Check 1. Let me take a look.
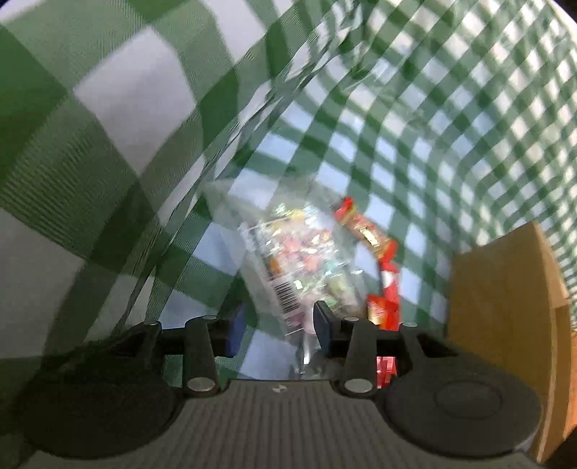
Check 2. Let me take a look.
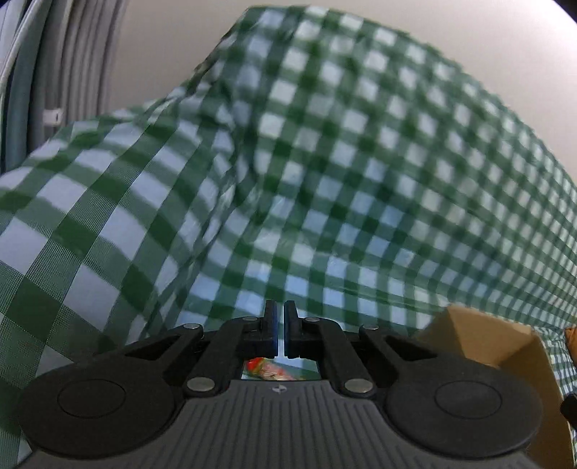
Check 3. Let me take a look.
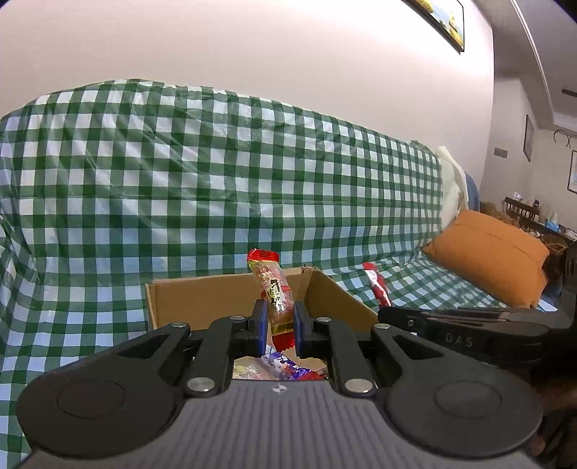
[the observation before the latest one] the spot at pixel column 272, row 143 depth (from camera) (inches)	16
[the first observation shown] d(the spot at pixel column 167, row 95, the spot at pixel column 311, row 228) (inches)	7
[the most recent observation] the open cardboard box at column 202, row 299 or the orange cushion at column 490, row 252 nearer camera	open cardboard box
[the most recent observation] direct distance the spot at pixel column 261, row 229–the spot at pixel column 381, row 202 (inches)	17
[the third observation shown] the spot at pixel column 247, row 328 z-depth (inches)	4
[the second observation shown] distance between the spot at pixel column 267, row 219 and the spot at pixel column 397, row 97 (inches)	12
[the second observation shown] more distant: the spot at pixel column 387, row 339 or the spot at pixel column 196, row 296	spot at pixel column 196, row 296
